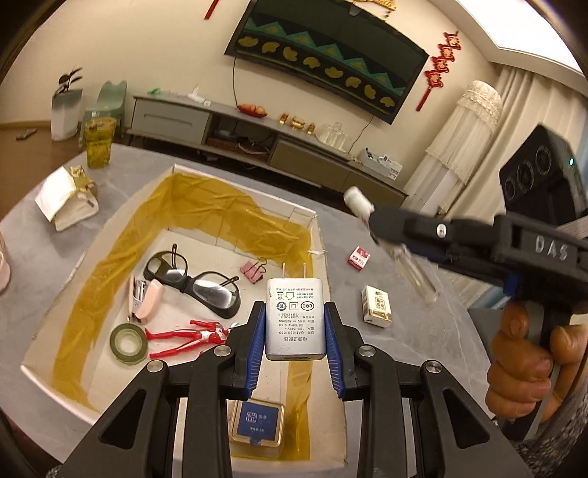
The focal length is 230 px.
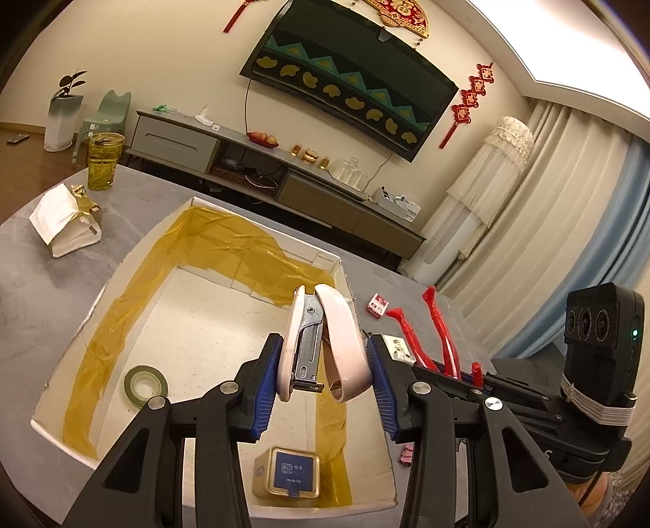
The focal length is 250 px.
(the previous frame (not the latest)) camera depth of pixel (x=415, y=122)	153 cm.
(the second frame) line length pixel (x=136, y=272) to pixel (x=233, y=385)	17 cm.
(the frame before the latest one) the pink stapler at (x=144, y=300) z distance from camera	20 cm.
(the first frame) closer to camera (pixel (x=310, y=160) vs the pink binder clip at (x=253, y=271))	The pink binder clip at (x=253, y=271).
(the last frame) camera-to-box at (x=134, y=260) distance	17 cm.
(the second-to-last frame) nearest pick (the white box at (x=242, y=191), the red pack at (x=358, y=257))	The white box.
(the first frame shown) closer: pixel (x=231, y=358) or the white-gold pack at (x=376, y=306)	Pixel (x=231, y=358).
